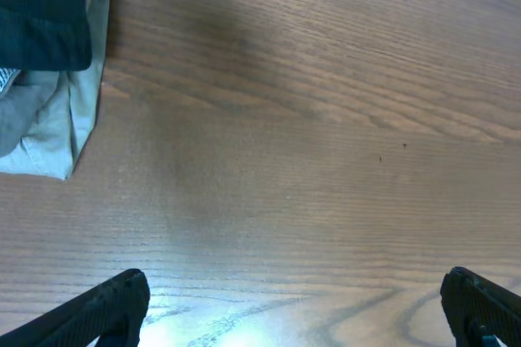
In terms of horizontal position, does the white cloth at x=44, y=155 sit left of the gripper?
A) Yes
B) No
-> A)
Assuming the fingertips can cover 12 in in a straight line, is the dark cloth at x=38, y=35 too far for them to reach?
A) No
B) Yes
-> A)
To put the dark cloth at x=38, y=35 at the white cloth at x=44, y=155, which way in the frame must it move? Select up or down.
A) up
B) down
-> B)
